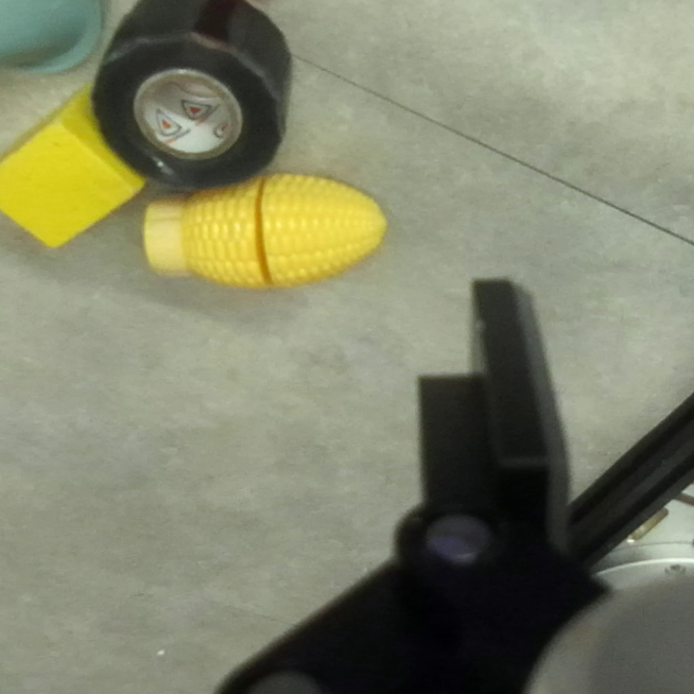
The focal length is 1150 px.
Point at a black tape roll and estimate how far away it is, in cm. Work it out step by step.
Location: (196, 63)
Endpoints: (103, 57), (284, 117)
Size in the image = sqrt((284 - 103)^2 + (117 - 57)^2) = 191 px
True size: about 5.3 cm
Distance from the camera = focal length * true size / size in the image = 1150 * 5.3 / 191 = 31.9 cm
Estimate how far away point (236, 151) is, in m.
0.345
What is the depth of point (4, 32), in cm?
32.4
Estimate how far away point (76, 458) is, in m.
0.494
